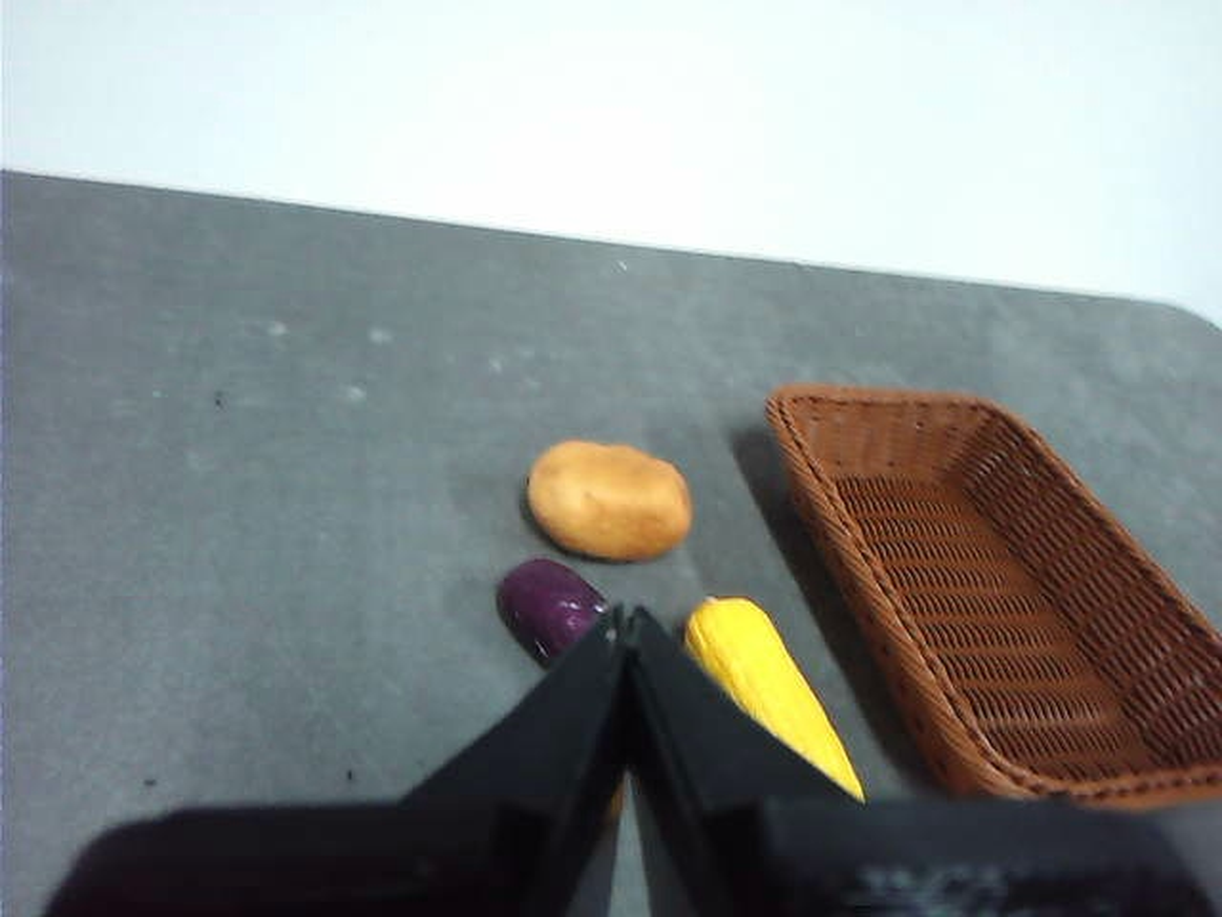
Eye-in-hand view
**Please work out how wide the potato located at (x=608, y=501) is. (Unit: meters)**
0.061 meters

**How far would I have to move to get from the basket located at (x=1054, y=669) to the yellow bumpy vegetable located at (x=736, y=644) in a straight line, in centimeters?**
20.2 centimeters

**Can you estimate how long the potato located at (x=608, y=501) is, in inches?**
3.6 inches

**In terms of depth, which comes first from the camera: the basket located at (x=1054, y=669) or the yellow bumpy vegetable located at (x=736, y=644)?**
The yellow bumpy vegetable

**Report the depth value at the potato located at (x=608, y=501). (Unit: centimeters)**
44.6 centimeters

